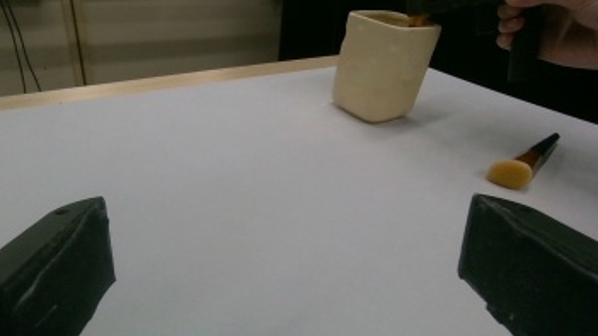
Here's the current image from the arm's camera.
(1) Hey, how wide's the cream cup? No need to be exact.
Solution: 10 centimeters
(2) The bare white bench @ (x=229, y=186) and the brush @ (x=523, y=162): distance? No need to be exact.
Solution: 28 centimeters
(3) Between the brush and the cream cup, which is at greater depth?
Solution: the cream cup
(4) how far away is the bare white bench from the camera in this shot
No need to be exact.
Solution: 30 centimeters
